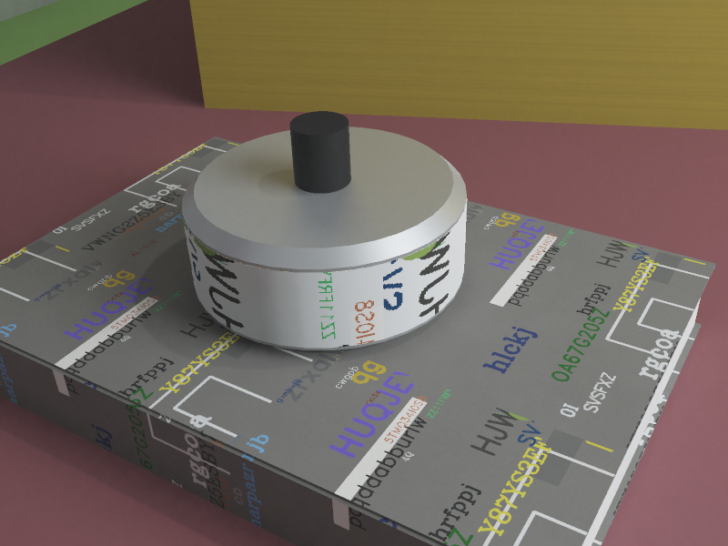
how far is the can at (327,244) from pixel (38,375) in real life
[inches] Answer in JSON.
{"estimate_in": 3.8}
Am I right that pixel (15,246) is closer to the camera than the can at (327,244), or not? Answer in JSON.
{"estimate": false}
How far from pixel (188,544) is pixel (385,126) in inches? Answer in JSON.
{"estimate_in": 10.4}
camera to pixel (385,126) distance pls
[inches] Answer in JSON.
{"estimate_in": 16.9}
